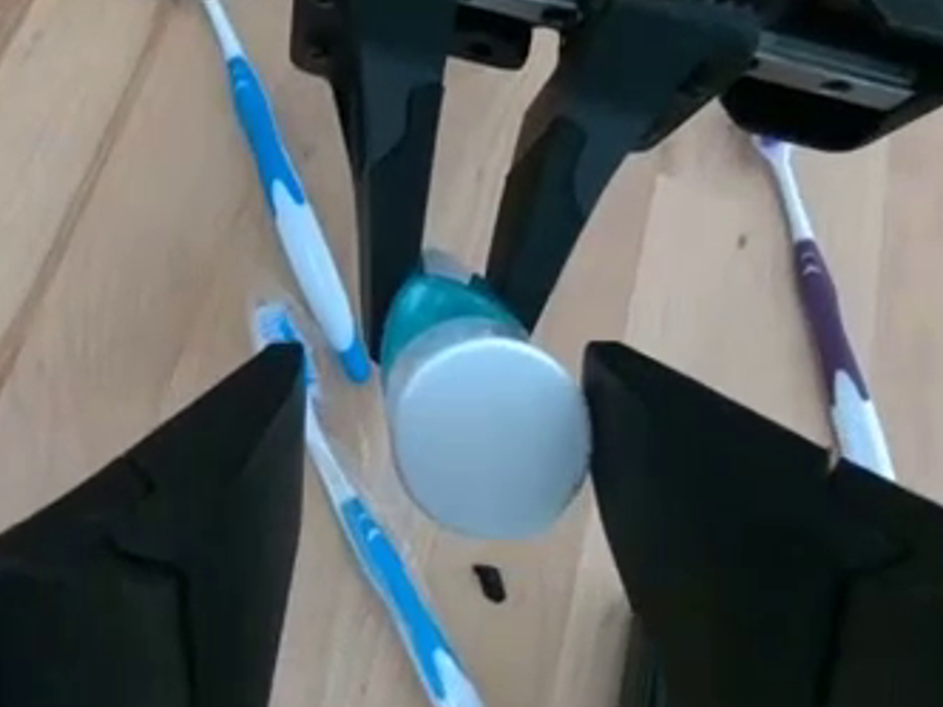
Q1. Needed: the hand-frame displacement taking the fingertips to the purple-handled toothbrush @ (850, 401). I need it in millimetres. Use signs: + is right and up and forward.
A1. [161, -114, 179]

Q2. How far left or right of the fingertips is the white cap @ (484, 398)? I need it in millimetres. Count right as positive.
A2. 4

